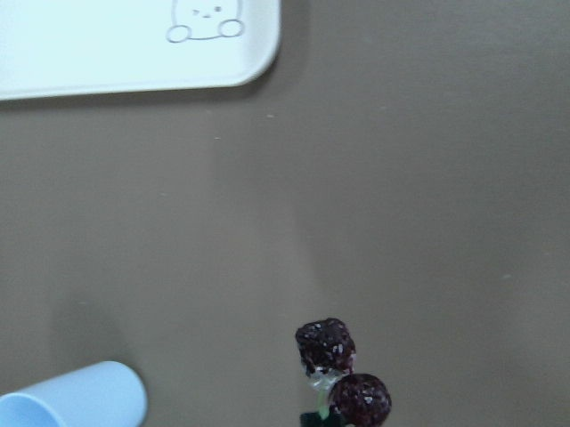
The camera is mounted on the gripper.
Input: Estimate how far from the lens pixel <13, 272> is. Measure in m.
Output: 0.354 m
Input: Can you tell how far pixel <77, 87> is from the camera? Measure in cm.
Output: 31.8 cm
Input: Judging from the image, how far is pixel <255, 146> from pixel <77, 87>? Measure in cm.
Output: 15.4 cm
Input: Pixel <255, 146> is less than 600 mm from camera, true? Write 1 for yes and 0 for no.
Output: 1
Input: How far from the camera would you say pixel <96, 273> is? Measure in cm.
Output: 32.7 cm
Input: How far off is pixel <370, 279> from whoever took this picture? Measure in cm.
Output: 26.0 cm
